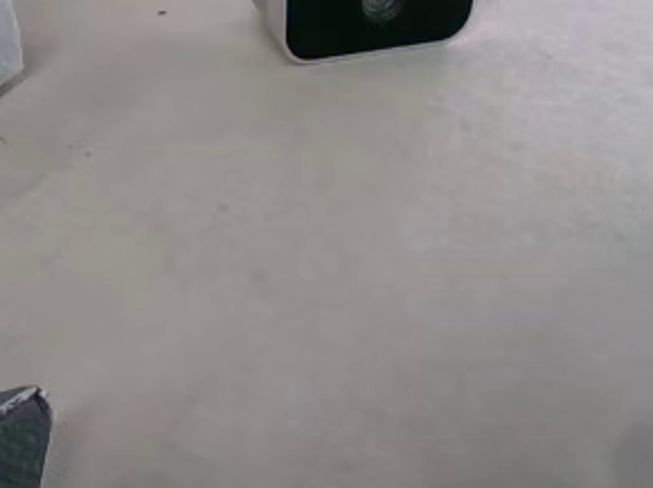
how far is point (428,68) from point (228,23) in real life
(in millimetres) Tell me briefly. The vector from point (228,23) to point (428,68) has a length of 43 mm.
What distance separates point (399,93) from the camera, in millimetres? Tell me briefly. The camera sees point (399,93) at a depth of 174 mm.
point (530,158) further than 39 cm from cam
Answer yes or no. No.
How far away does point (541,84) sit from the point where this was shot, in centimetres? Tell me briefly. The camera sees point (541,84) at a depth of 17.8 cm.
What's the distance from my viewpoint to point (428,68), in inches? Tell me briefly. In camera coordinates, point (428,68) has a depth of 7.1 in.
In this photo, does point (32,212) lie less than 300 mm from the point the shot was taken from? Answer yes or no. Yes.
